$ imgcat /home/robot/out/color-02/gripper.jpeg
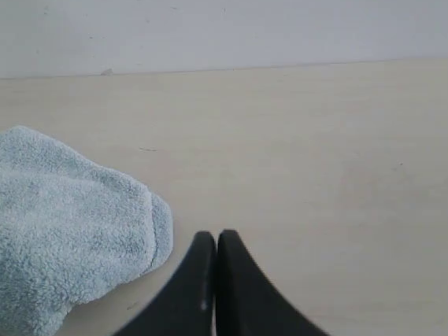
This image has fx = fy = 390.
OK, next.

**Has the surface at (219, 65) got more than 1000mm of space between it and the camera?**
No

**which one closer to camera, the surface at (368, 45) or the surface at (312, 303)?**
The surface at (312, 303)

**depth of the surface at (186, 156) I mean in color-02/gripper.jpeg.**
452mm

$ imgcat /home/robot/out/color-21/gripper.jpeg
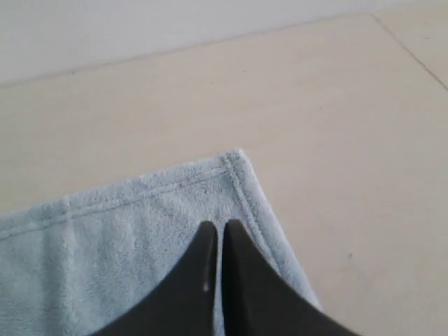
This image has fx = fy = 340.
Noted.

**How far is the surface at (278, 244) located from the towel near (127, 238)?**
112mm

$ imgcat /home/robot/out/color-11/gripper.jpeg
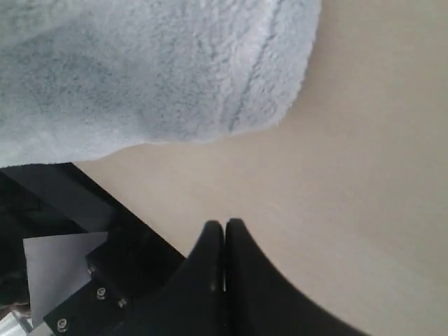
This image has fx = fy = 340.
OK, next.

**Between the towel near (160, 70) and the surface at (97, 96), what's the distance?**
39mm

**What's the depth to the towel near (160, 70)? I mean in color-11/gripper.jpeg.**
131mm

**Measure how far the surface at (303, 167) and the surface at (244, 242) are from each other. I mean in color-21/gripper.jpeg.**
207mm

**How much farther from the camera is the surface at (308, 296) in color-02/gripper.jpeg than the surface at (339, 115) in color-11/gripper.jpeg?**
166mm

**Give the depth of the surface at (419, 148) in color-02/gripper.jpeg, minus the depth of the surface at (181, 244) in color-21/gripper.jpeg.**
188mm

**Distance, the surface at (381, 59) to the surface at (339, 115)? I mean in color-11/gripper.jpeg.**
25mm

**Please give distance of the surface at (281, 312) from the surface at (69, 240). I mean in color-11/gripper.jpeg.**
294mm

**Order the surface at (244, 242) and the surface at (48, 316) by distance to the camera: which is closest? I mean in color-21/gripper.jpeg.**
The surface at (244, 242)

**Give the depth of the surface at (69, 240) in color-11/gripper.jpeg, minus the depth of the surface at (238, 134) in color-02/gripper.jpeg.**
-170mm

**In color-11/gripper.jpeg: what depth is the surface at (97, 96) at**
153mm

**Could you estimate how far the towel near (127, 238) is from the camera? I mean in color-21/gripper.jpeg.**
258mm

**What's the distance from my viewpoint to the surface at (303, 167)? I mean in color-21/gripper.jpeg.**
296mm

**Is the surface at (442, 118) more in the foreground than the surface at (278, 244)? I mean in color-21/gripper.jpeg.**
No

